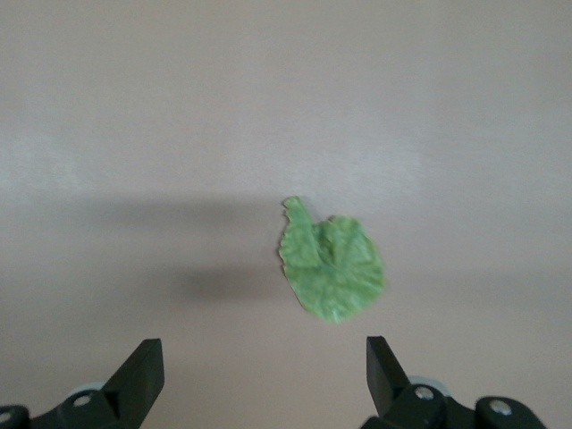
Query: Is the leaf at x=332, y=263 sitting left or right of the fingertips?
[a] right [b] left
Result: [a]
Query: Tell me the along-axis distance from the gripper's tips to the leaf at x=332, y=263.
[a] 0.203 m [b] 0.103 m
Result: [a]
